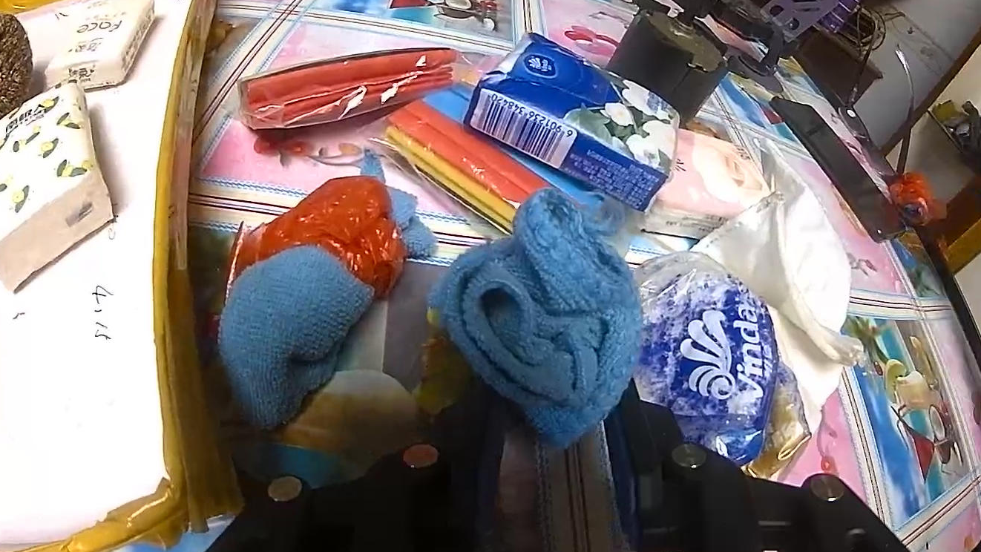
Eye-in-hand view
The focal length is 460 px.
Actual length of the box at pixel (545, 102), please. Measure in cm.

7.1 cm

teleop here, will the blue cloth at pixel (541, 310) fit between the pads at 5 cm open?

yep

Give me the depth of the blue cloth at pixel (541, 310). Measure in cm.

9.0 cm

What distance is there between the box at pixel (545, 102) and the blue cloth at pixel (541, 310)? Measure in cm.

8.4 cm

